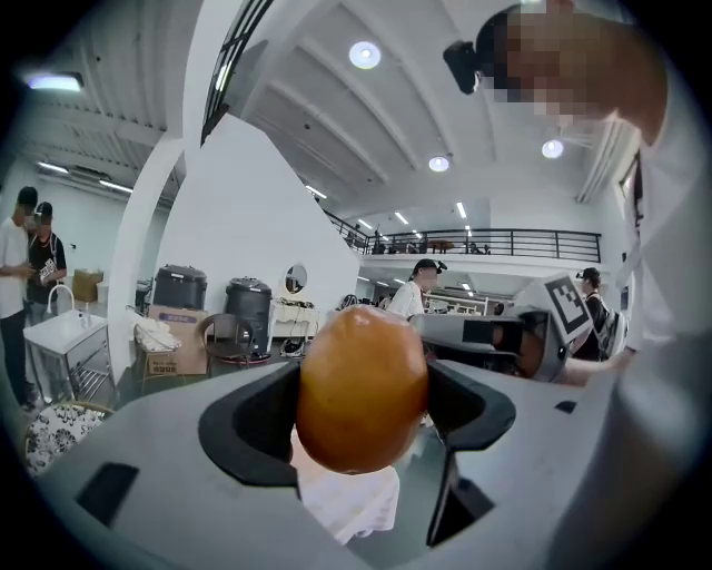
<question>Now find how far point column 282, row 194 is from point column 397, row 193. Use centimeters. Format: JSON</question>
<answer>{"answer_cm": 513.8}</answer>
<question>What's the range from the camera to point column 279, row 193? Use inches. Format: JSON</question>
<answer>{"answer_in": 99.0}</answer>
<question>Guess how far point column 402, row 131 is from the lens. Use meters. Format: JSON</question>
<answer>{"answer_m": 3.993}</answer>
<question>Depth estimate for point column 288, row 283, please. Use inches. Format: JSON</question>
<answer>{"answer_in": 113.6}</answer>
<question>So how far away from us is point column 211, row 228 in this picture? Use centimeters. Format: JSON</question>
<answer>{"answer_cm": 184.6}</answer>
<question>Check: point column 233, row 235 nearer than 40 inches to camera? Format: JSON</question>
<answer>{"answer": false}</answer>
